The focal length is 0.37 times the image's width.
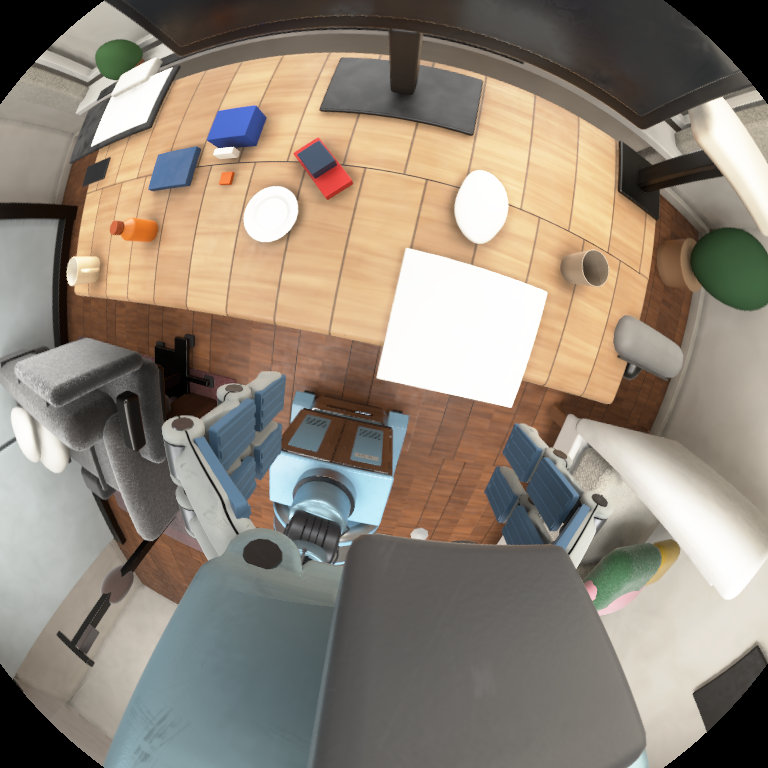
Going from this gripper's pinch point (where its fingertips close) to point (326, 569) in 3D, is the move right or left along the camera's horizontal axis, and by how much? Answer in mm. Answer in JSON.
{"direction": "left", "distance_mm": 17}

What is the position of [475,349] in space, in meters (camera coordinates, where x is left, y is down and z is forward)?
(-0.180, -0.068, 0.541)

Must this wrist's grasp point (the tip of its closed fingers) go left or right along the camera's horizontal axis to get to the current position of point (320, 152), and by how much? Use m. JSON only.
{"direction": "left", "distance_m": 0.121}

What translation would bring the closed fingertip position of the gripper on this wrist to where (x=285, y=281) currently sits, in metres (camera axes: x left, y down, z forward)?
(0.200, -0.232, 0.372)

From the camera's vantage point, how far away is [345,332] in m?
0.551

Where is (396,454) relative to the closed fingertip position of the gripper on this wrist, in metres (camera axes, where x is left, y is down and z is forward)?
(-0.054, 0.306, 1.190)

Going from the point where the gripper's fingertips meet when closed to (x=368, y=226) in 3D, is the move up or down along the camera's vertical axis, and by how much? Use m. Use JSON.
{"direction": "up", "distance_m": 0.325}

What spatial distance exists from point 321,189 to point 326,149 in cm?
8.1

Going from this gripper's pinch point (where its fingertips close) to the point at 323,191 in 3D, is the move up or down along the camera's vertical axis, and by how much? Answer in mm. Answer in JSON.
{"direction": "up", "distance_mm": 386}

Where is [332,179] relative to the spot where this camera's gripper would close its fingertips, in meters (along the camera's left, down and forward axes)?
(0.101, -0.409, 0.285)

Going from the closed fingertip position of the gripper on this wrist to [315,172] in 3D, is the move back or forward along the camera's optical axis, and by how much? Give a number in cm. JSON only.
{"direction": "forward", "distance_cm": 25.9}

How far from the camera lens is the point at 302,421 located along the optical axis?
105.0 centimetres

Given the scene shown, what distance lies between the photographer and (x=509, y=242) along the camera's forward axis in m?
0.477

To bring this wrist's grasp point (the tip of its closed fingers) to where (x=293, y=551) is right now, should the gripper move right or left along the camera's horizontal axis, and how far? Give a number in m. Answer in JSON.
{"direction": "left", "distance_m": 0.023}

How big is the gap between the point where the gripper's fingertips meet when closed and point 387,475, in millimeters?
750

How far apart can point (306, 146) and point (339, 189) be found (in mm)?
125

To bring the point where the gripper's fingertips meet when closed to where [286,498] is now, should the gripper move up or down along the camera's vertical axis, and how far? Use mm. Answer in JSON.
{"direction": "down", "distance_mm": 363}

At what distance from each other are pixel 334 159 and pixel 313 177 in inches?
2.22

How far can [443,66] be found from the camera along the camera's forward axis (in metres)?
0.337

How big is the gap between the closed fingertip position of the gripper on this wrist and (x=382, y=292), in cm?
42.7
